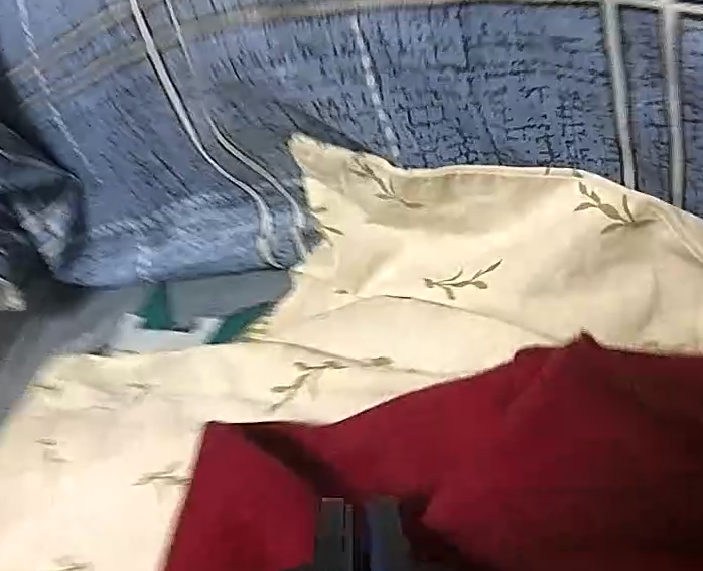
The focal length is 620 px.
<question>How far is the surface at (x=194, y=561) to the surface at (x=668, y=445)?
A. 2.8 centimetres
B. 5.5 centimetres
C. 10.6 centimetres</question>
<answer>C</answer>
<question>Tell me how far into the scene the surface at (x=482, y=51) sits, measured from the camera.
A. 15.6 centimetres
B. 10.2 centimetres</question>
<answer>A</answer>
<question>Which is the far one, the surface at (x=90, y=114) or the surface at (x=489, y=570)?
A. the surface at (x=489, y=570)
B. the surface at (x=90, y=114)</question>
<answer>B</answer>
<question>What's the depth of the surface at (x=57, y=313) in this frame?
A. 59.6 centimetres
B. 29.2 centimetres
C. 14.3 centimetres</question>
<answer>B</answer>
<question>distance camera the surface at (x=438, y=374)
A. 2.0 centimetres
B. 4.1 centimetres
C. 17.2 centimetres
D. 8.4 centimetres</question>
<answer>C</answer>
